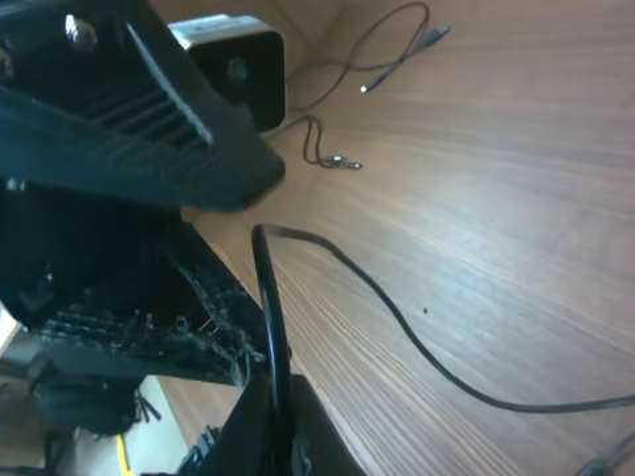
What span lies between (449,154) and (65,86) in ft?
1.67

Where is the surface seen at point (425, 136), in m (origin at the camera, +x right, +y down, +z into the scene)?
(0.141, -0.133, 0.578)

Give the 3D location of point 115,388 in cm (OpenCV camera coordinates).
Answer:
(-96.7, 72.0, 197.2)

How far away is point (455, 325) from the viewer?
0.44 meters

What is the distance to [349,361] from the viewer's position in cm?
49.6

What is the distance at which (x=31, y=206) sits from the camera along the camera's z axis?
0.12 metres

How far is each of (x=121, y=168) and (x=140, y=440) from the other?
7.199ft

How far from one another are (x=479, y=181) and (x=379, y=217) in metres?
0.13

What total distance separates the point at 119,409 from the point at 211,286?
7.060ft

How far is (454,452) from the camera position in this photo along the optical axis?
38.9cm

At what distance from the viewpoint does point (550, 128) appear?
1.552ft

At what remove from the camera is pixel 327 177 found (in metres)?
0.67

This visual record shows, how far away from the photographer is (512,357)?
0.40 m

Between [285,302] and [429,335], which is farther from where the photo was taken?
[285,302]

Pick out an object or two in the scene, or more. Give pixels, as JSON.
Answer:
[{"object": "cable", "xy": [397, 317]}]

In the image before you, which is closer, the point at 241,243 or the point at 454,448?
the point at 454,448

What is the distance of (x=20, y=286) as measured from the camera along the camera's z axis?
0.12 meters

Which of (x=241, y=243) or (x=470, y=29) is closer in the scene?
(x=470, y=29)
